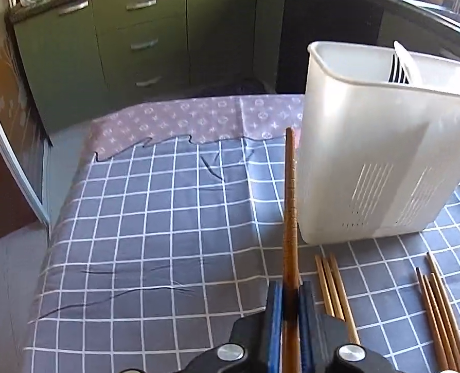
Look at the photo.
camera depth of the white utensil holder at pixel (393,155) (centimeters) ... 19.0
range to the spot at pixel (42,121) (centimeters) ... 150.7
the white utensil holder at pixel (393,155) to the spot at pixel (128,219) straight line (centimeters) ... 24.1
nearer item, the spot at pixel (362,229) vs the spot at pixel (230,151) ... spot at pixel (362,229)
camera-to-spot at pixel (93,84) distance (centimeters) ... 152.4
